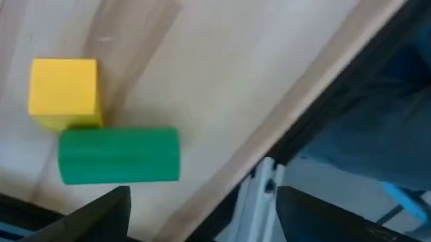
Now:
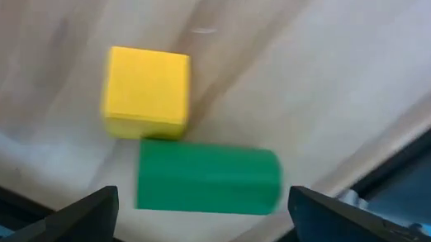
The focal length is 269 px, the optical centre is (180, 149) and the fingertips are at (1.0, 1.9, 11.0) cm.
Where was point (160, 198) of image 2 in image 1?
[83, 174]
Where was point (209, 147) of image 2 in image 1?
[120, 130]
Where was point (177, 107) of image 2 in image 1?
[89, 101]
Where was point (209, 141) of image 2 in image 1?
[131, 125]
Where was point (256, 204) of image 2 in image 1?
[163, 171]
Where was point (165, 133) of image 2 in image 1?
[85, 122]
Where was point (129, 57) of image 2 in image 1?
[46, 66]
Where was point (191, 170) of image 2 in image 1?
[103, 148]
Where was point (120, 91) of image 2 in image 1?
[41, 94]
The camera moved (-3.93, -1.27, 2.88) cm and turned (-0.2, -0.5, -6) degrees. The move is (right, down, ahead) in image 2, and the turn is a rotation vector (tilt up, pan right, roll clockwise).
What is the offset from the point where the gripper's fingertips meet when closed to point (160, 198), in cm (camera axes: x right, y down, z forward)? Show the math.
In image 1: (83, 174)
Lens distortion: small
With the camera's turn undone = (83, 174) rotated by (0.2, 0.5, 6) degrees = (84, 163)
Disparity in x = 84 − 160 = -76 px
Pixels from centre = 84 − 180 = -96 px
Depth = (focal length × move right − pixels from centre × move ahead) ÷ disparity = (269 × (-3.93) − (-96) × 2.88) ÷ (-76) = (-1057.17 − (-276.48)) ÷ (-76) = -780.69 ÷ (-76) = 10.3 cm
Right of the camera = (x − centre x) × depth ÷ focal length = (160 − 180) × 10.3 ÷ 269 = -0.8 cm
Down from the camera = (y − centre y) × depth ÷ focal length = (198 − 149) × 10.3 ÷ 269 = 1.9 cm
Offset = (right, down, depth) − fingertips = (-0.8, 1.9, 10.3) − (1.0, 1.9, 11.0) = (-1.8, 0.0, -0.7) cm
Is that point where the fingertips would close? yes
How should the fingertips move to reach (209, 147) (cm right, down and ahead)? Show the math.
In image 1: (120, 130)
Lens distortion: small
With the camera's turn undone = (120, 130) rotated by (0.2, 0.5, 6) degrees = (125, 123)
Disparity in x = 125 − 209 = -84 px
Pixels from centre = 125 − 180 = -55 px
Depth = (focal length × move right − pixels from centre × move ahead) ÷ disparity = (269 × (-3.93) − (-55) × 2.88) ÷ (-84) = (-1057.17 − (-158.4)) ÷ (-84) = -898.77 ÷ (-84) = 10.7 cm
Right of the camera = (x − centre x) × depth ÷ focal length = (209 − 180) × 10.7 ÷ 269 = 1.2 cm
Down from the camera = (y − centre y) × depth ÷ focal length = (147 − 149) × 10.7 ÷ 269 = -0.1 cm
Offset = (right, down, depth) − fingertips = (1.2, -0.1, 10.7) − (1.0, 1.9, 11.0) = (0.2, -2.0, -0.3) cm
Is that point where the fingertips would close? no
